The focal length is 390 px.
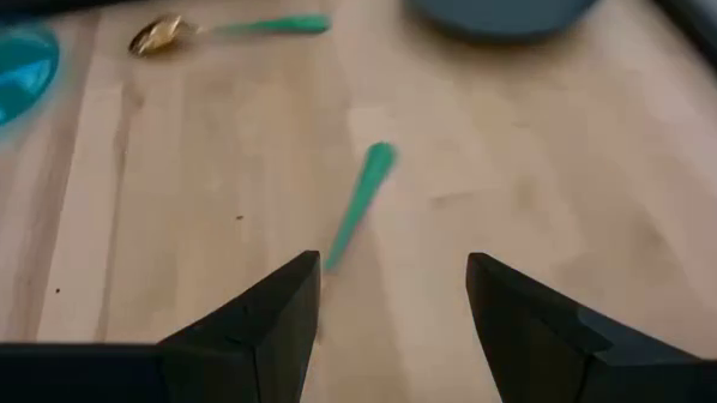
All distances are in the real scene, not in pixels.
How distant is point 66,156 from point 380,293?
11.37 inches

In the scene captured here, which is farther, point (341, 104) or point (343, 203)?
point (341, 104)

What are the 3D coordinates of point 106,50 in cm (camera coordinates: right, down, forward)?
(-25.4, -15.1, 38.6)

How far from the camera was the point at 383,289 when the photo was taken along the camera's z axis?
25.2cm

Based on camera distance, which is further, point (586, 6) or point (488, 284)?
point (586, 6)

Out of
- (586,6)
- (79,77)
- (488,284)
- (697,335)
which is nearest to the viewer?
(488,284)

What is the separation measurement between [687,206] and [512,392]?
0.265 metres

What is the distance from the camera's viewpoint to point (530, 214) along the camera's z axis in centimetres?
26.8

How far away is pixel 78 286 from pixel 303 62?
0.251 metres

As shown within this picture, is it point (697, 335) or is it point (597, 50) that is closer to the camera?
point (697, 335)

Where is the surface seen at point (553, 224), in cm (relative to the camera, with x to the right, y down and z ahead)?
(13.3, 1.6, 26.3)

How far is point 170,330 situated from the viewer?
25.1cm

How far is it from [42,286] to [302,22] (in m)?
0.309

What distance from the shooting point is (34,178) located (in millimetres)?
318

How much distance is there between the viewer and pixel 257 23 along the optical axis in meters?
0.385

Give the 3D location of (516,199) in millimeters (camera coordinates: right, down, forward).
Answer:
(112, -1, 274)

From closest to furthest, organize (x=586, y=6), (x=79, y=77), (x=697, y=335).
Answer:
(x=697, y=335) < (x=586, y=6) < (x=79, y=77)

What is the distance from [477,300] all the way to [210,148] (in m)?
0.275

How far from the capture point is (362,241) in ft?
0.880

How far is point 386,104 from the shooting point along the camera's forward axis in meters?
0.323

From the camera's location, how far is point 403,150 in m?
0.301

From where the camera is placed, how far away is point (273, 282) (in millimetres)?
81

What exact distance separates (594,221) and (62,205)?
0.394m
